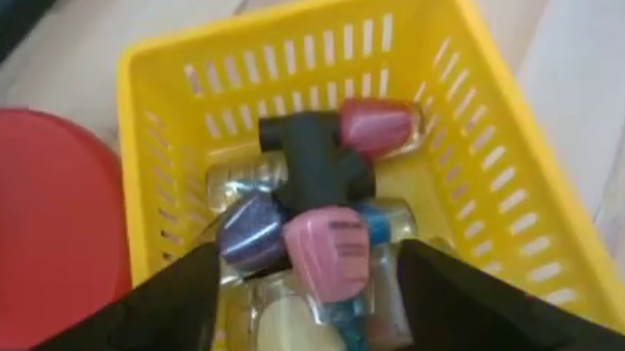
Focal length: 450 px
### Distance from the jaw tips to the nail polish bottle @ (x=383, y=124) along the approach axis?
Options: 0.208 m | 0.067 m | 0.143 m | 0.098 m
0.067 m

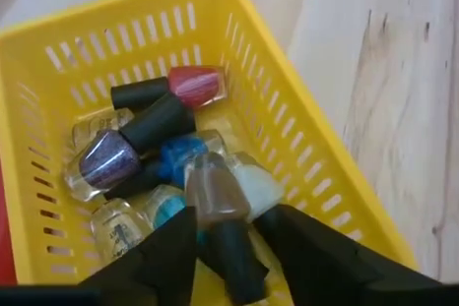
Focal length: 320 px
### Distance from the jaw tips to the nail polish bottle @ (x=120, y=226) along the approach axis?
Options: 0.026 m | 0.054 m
0.026 m

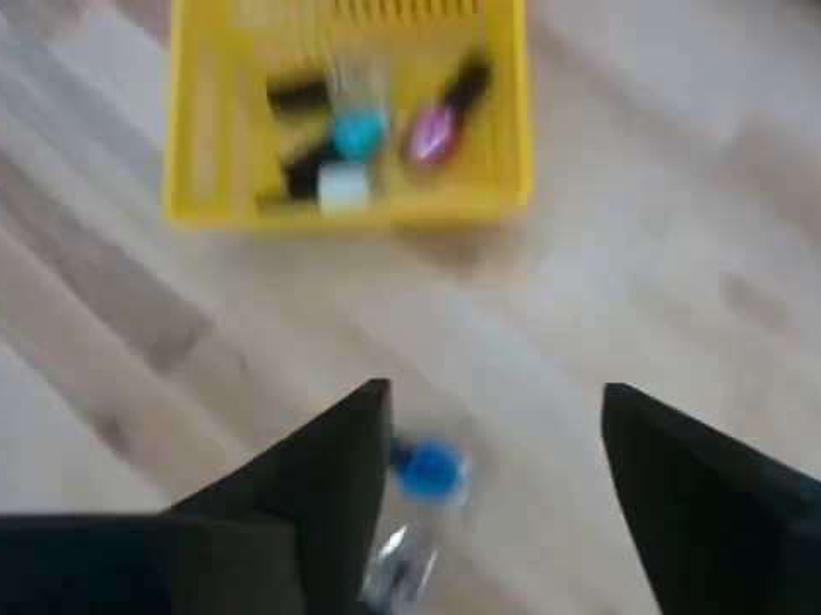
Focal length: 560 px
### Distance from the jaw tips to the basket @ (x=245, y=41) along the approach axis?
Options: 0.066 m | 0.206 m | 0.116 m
0.206 m

